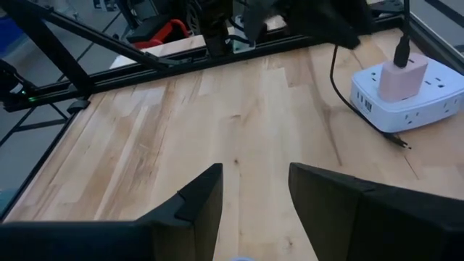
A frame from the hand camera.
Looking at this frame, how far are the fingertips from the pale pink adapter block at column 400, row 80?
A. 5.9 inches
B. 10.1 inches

B

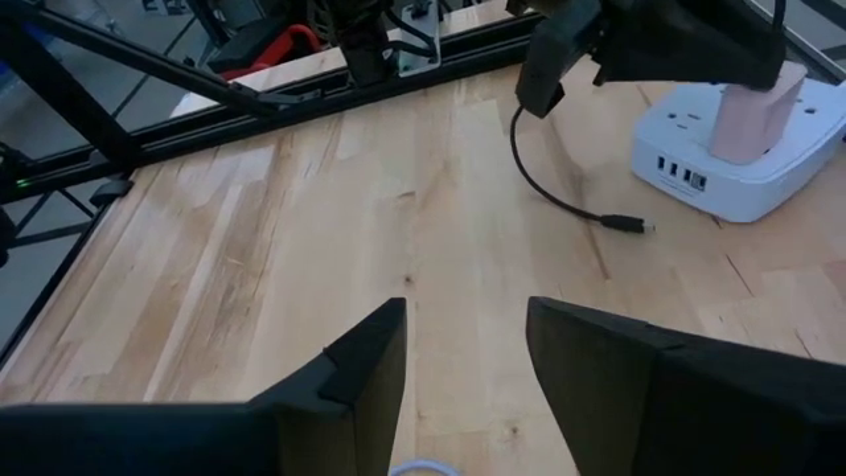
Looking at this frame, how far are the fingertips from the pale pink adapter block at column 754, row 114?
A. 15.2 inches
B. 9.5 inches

B

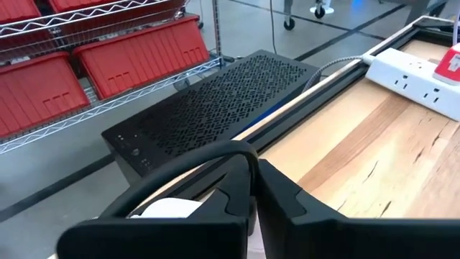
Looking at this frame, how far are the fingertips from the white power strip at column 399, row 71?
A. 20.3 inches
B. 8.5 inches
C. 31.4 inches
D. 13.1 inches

D

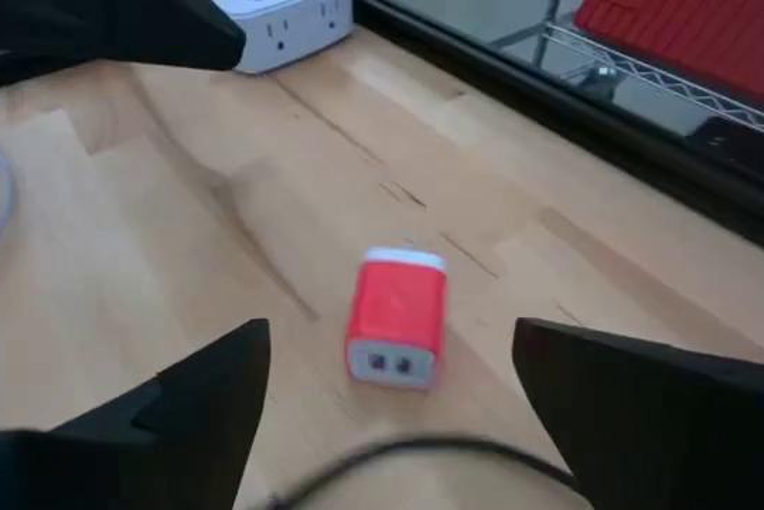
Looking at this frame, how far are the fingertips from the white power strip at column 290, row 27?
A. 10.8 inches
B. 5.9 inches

A

